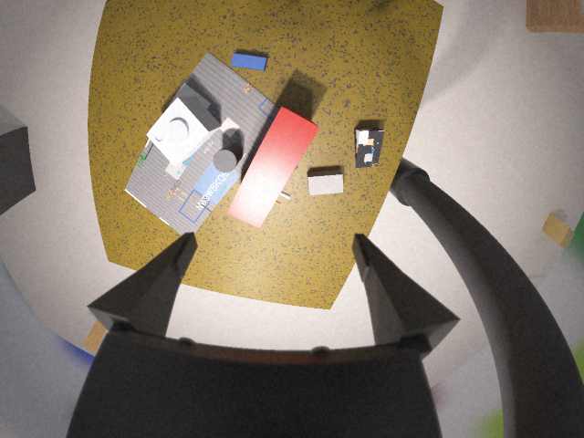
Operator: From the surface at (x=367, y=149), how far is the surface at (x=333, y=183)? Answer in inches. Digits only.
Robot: 3.7
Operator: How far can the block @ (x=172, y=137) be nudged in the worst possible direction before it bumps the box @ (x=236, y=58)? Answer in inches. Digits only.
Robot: 3.5
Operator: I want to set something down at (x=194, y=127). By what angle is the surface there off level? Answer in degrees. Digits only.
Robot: 1
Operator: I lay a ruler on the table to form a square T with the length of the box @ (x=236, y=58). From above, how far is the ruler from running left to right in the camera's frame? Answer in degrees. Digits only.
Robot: 75
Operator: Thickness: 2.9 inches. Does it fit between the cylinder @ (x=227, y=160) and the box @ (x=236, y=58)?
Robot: Yes.
